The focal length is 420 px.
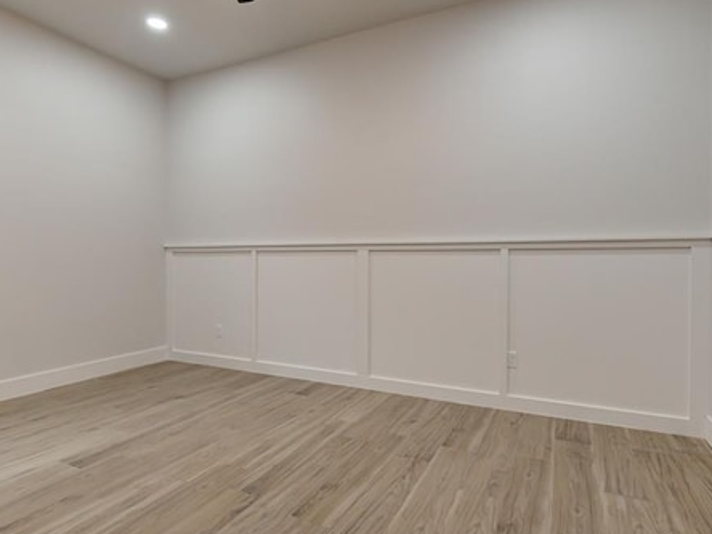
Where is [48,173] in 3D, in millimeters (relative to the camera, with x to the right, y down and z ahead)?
(-2420, -736, 3273)

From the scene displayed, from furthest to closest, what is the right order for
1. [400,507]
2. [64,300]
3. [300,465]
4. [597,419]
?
[64,300] > [597,419] > [300,465] > [400,507]

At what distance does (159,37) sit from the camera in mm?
3361

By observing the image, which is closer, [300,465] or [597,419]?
[300,465]

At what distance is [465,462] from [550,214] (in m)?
1.62

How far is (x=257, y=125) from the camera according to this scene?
3734mm

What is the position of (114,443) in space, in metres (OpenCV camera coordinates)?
(-1.32, 0.96, 2.31)

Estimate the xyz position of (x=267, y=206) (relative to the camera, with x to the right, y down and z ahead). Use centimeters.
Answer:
(-79, -55, 373)

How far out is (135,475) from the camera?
197 centimetres

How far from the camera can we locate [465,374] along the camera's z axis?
9.75 feet

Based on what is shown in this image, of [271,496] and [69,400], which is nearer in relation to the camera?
[271,496]

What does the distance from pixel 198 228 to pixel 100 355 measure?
1.40 meters

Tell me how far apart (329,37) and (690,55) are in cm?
243

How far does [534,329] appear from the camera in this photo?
2768 millimetres

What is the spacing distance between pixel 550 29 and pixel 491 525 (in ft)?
9.29

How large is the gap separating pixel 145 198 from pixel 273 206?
1.36 meters

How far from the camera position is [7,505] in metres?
1.72

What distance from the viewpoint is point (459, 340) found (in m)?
2.99

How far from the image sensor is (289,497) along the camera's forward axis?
180 centimetres

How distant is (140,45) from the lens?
3.49 m

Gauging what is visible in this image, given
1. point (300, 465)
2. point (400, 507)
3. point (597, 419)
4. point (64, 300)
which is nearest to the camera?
point (400, 507)

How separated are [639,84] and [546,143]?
0.58 metres

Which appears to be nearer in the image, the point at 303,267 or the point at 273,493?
the point at 273,493
